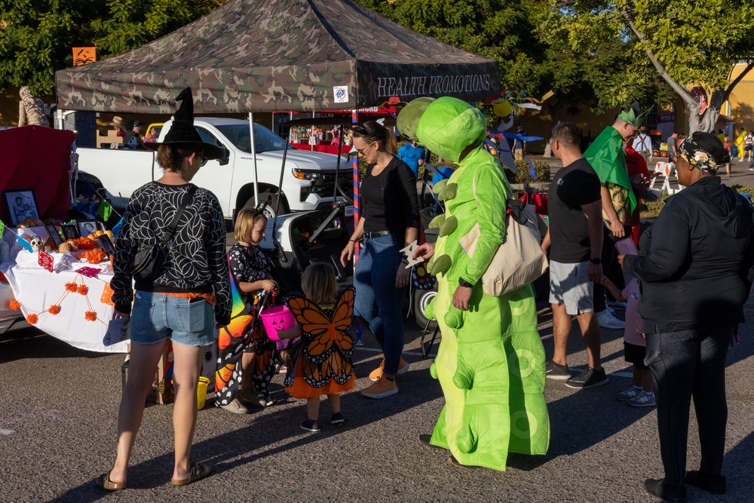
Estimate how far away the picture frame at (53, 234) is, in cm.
656.4
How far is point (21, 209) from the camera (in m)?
6.641
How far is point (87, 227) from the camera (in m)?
6.957
